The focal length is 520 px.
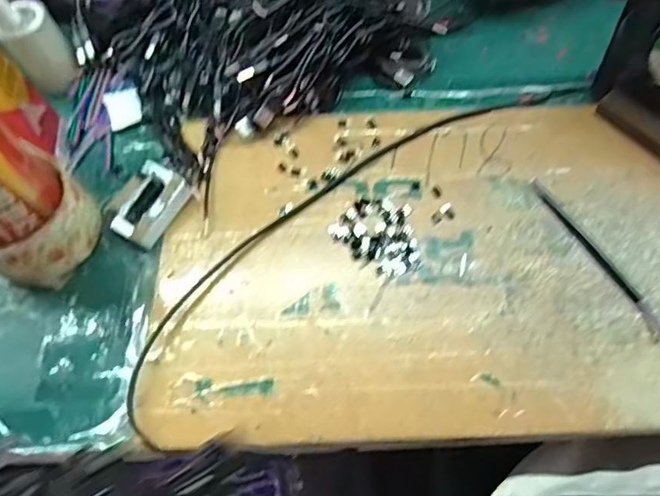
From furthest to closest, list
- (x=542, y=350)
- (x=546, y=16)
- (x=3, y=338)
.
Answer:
(x=546, y=16), (x=3, y=338), (x=542, y=350)

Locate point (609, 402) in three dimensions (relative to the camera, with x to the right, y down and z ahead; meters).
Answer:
(0.179, 0.099, 0.315)

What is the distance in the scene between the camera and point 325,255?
0.38m

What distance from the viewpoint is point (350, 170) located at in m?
0.42

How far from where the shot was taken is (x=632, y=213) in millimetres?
375

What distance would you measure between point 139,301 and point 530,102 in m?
0.35

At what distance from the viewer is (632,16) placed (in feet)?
1.19

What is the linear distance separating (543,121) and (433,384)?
0.24 m

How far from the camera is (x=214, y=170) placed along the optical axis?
1.388ft

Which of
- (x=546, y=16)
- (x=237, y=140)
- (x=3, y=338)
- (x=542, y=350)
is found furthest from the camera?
(x=546, y=16)

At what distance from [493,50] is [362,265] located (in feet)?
0.82

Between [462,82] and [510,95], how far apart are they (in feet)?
0.14

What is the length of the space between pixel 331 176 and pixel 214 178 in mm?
92

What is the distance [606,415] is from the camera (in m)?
0.31

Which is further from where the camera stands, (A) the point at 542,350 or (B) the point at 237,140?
(B) the point at 237,140

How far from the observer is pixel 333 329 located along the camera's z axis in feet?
1.17

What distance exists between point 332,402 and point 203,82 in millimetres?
292

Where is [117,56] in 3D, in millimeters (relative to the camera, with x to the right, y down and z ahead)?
(-188, -171, 480)

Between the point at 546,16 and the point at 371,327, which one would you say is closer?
the point at 371,327

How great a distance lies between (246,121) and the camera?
1.394 ft

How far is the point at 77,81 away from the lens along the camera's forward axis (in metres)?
0.47

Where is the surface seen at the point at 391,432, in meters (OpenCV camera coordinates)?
(0.039, 0.116, 0.323)

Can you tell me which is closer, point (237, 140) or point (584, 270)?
point (584, 270)
